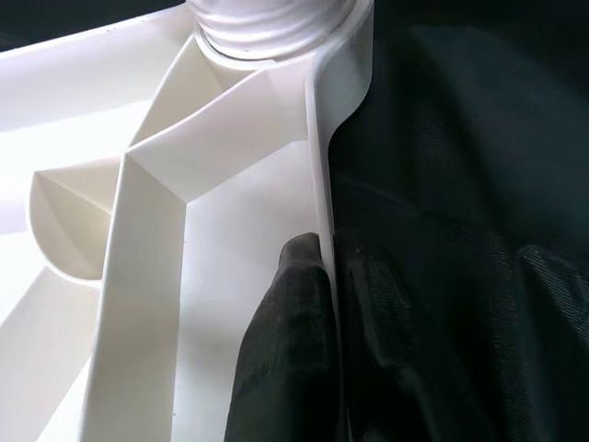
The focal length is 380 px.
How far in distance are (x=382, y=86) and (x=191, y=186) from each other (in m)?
0.084

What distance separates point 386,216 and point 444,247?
0.021 meters

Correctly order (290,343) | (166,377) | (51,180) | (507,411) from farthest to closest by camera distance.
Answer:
(51,180), (166,377), (507,411), (290,343)

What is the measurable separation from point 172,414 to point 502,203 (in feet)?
0.397

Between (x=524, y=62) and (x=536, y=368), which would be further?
(x=524, y=62)

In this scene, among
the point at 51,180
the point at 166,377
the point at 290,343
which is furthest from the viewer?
the point at 51,180

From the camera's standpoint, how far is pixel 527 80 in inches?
5.24

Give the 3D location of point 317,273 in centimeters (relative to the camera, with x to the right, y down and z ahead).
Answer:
(0.3, 1.0, 6.8)

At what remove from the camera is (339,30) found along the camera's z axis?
110 mm

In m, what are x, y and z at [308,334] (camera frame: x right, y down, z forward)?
(0.002, 0.018, 0.058)

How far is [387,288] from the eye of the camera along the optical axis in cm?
6.6

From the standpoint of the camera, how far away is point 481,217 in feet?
0.380

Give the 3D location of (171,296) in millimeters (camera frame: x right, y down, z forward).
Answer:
(-44, 26, 130)

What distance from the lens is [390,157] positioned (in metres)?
0.134

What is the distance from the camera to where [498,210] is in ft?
0.379

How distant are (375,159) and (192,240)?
0.074 m

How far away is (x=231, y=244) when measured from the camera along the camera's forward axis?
13.7 cm

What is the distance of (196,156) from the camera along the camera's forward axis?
0.136 meters

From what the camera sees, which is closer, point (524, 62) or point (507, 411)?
point (507, 411)

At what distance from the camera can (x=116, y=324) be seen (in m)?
0.104

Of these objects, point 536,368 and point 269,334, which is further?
point 536,368

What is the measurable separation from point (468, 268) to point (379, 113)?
66 millimetres

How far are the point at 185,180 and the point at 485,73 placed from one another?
0.393 ft
